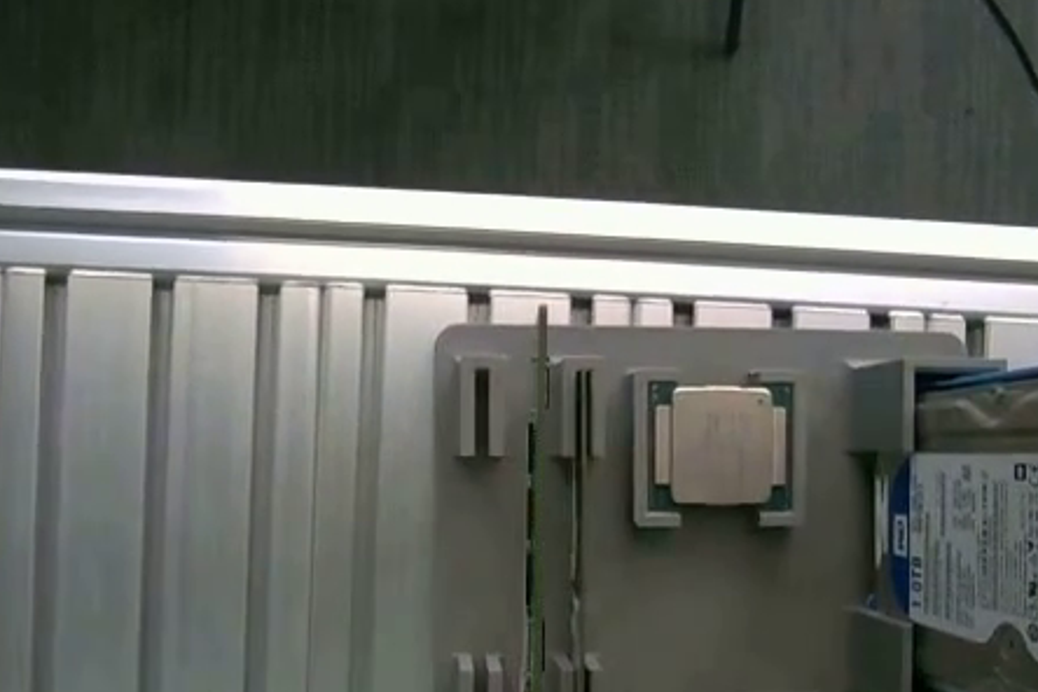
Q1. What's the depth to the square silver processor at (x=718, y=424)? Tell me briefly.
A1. Looks like 338mm.

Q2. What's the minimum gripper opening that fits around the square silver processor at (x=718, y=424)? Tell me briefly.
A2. Approximately 38mm.

